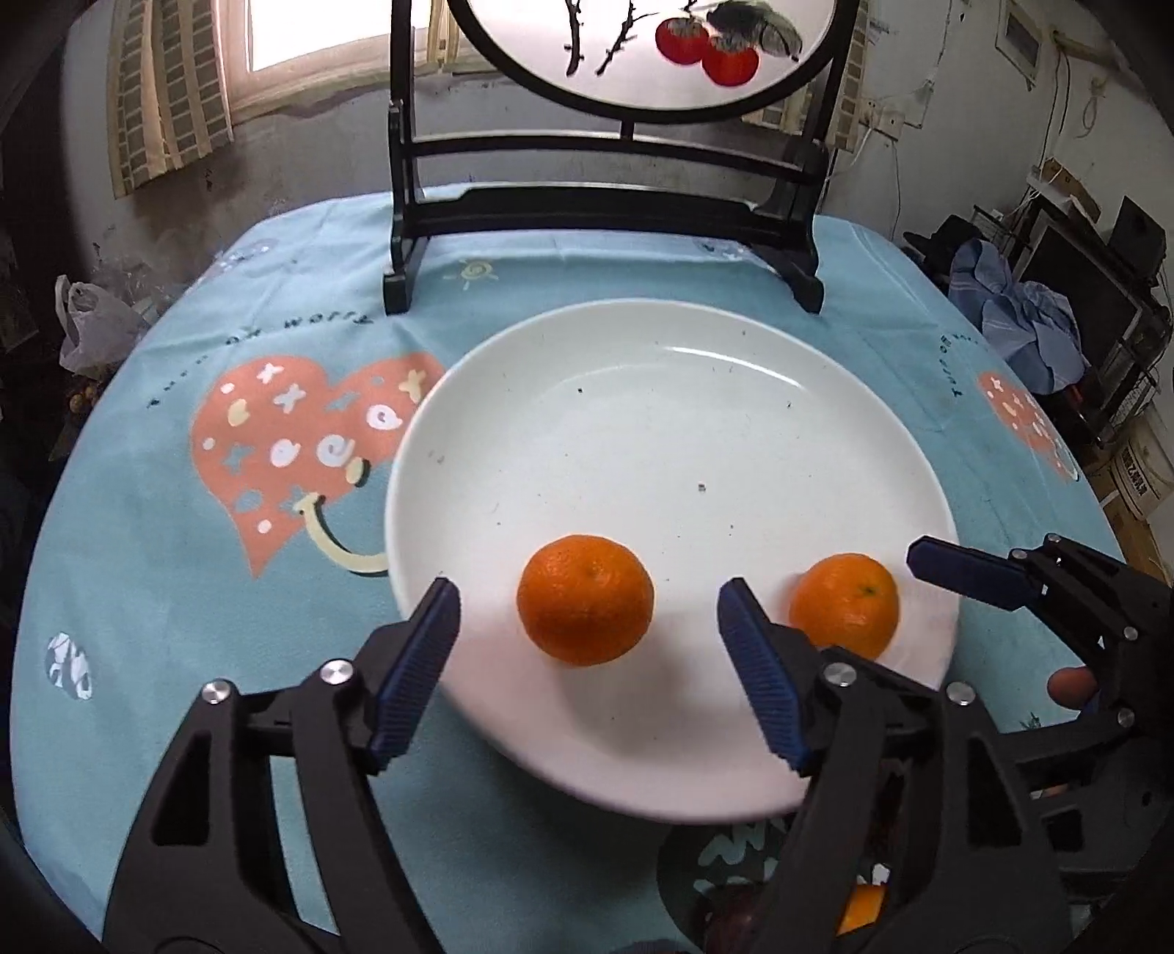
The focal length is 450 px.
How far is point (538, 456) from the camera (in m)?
0.208
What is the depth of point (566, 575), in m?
0.134
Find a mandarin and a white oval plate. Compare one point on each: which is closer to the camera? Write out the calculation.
Mandarin: pixel (585, 591), depth ≈ 13.2 cm
White oval plate: pixel (695, 435), depth ≈ 22.6 cm
Compare the depths: 13.2 < 22.6
Answer: mandarin
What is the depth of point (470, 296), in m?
0.293
